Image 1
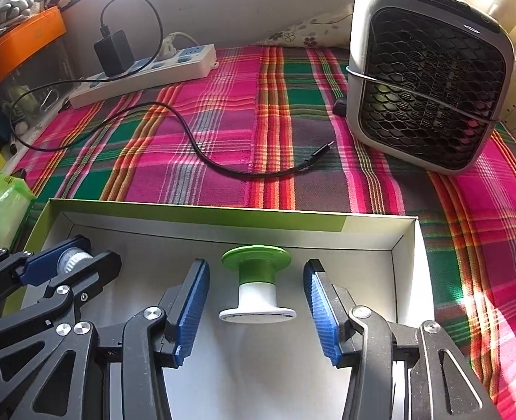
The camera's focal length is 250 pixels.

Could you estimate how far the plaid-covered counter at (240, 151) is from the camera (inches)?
7.5 inches
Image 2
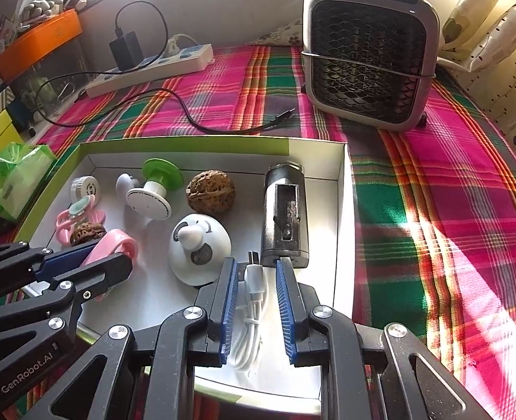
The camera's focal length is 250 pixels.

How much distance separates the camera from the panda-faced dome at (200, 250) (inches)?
5.0 inches
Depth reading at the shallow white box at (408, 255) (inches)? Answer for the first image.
4.3 inches
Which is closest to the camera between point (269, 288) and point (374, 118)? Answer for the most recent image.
Point (269, 288)
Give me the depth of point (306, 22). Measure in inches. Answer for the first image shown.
11.8 inches
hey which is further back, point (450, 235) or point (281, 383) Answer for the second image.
Point (450, 235)
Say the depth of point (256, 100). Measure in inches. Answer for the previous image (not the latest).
9.2 inches
